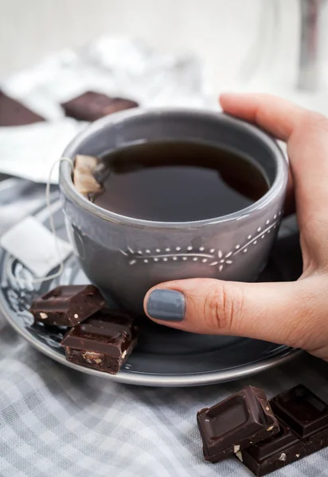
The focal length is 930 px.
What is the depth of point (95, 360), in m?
0.376
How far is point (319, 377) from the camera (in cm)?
39.9
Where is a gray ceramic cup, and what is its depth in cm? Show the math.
Position in the image: (173, 242)
Edge pixels: (71, 241), (287, 176)
Span in the image = √((287 - 71)² + (241 - 176)²) = 226 px
Physical span ≈ 9.5 cm
Distance from the camera = focal length × physical span / span in the image = 930 × 9.5 / 226 = 39.1 cm
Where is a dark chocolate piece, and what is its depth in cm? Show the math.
Position in the image: (236, 424)
Edge pixels: (203, 444), (268, 403)
Span in the image = √((268 - 203)² + (444 - 403)²) = 77 px
Physical span ≈ 3.0 cm
Distance from the camera = focal length × physical span / span in the image = 930 × 3.0 / 77 = 36.2 cm
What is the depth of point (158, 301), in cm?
37.7
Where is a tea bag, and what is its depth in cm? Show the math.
Position in the image: (86, 176)
Edge pixels: (81, 154), (89, 198)
Span in the image = √((89 - 81)² + (198 - 154)²) = 45 px
Physical span ≈ 2.0 cm
Distance from the camera = focal length × physical span / span in the image = 930 × 2.0 / 45 = 41.3 cm
